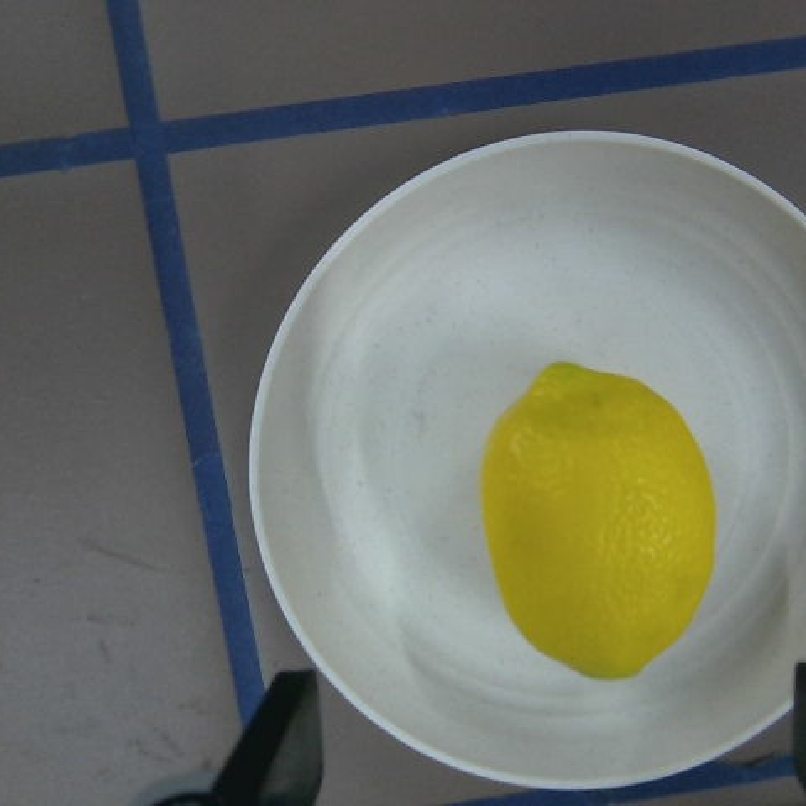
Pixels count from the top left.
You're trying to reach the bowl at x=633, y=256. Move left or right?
right
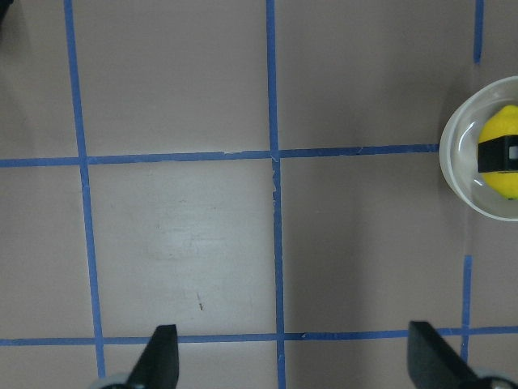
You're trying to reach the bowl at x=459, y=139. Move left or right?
right
